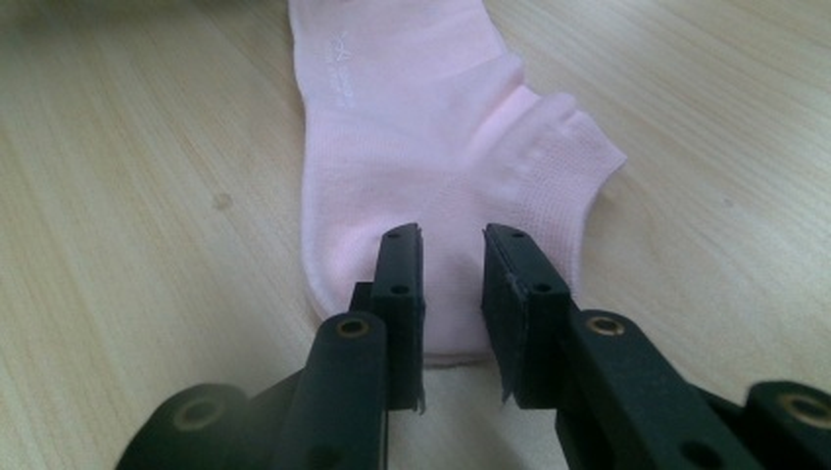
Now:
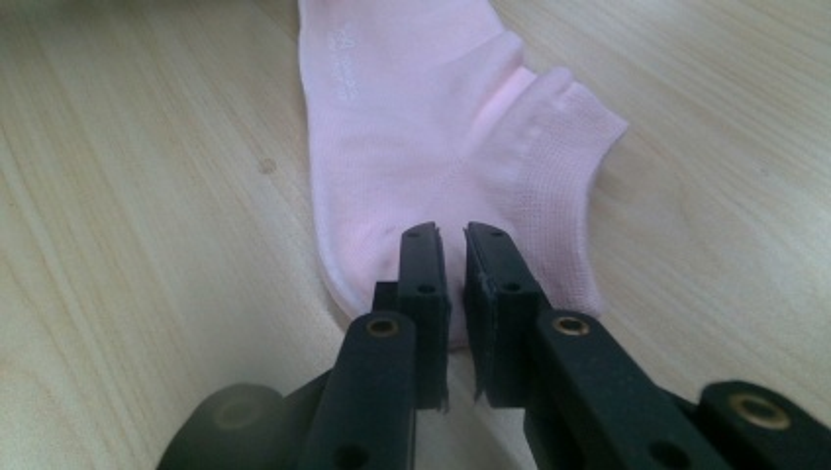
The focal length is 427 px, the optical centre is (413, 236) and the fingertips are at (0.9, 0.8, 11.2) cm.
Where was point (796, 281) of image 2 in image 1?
[762, 316]
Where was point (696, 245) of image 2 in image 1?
[665, 281]
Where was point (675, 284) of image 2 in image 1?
[644, 323]
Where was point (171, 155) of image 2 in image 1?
[117, 190]
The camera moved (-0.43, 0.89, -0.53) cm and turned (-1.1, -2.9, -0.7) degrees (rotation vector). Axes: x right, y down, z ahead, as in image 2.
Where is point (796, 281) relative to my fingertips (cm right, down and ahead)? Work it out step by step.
In image 1: (762, 316)
Lens distortion: small
Without the rotation = (762, 316) rotated by (1.1, 2.9, 0.7) degrees = (797, 315)
Disparity in y = 315 − 281 = 34 px
Pixels from centre = 315 − 236 = 79 px
Depth = (focal length × move down − pixels from centre × move ahead) / disparity = (427 × 0.89 − 79 × (-0.53)) / 34 = (380.03 − (-41.87)) / 34 = 421.9 / 34 = 12.4 cm
Right of the camera ≈ 11.3 cm
Down from the camera ≈ 1.3 cm
Offset = (right, down, depth) − fingertips = (11.3, 1.3, 12.4) − (0.9, 0.8, 11.2) = (10.4, 0.5, 1.2) cm
Between the fingers? no
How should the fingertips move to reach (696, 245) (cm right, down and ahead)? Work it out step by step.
In image 1: (665, 281)
Lens distortion: small
Without the rotation = (665, 281) rotated by (1.1, 2.9, 0.7) degrees = (694, 277)
Disparity in y = 277 − 245 = 32 px
Pixels from centre = 277 − 236 = 41 px
Depth = (focal length × move down − pixels from centre × move ahead) / disparity = (427 × 0.89 − 41 × (-0.53)) / 32 = (380.03 − (-21.73)) / 32 = 401.76 / 32 = 12.6 cm
Right of the camera = (x − centre x) × depth / focal length = (696 − 413) × 12.6 / 427 = 8.4 cm
Down from the camera = (y − centre y) × depth / focal length = (245 − 236) × 12.6 / 427 = 0.3 cm
Offset = (right, down, depth) − fingertips = (8.4, 0.3, 12.6) − (0.9, 0.8, 11.2) = (7.5, -0.5, 1.4) cm
Between the fingers? no
